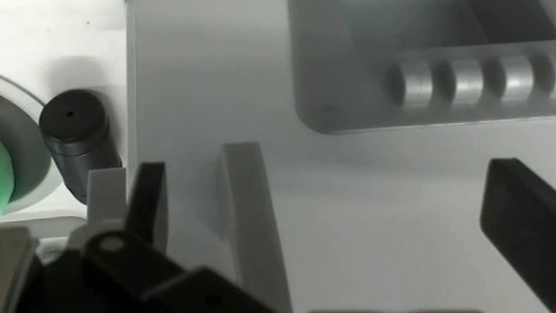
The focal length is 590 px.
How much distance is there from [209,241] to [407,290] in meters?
0.058

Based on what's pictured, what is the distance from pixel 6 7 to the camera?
24.0cm

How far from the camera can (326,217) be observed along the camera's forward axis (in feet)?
0.604

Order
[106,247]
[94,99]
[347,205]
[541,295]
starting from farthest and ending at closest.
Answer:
[94,99]
[347,205]
[541,295]
[106,247]

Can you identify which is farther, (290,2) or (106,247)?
(290,2)

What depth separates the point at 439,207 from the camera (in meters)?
0.190

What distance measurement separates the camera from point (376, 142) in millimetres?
202

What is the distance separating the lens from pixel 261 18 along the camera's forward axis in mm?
234

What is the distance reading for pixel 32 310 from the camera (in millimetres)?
102

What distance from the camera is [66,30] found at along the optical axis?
25.6 centimetres

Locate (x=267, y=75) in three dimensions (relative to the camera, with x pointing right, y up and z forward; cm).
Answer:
(-0.4, 3.0, 21.6)

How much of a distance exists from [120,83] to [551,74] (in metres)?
0.189

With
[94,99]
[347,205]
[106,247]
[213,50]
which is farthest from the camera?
[94,99]

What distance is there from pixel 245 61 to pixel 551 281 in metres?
0.126

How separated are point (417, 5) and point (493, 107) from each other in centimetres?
10.5

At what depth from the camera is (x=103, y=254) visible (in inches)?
4.32

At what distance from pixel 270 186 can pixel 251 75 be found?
4.9 cm

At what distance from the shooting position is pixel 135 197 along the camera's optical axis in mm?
135

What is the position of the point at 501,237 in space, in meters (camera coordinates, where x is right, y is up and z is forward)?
(0.058, -0.021, 0.161)

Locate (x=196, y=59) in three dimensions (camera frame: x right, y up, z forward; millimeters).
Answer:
(-31, 37, 219)

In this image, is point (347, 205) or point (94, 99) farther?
point (94, 99)

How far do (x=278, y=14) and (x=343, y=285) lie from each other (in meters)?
0.115

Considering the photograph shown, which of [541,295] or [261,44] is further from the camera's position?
[261,44]
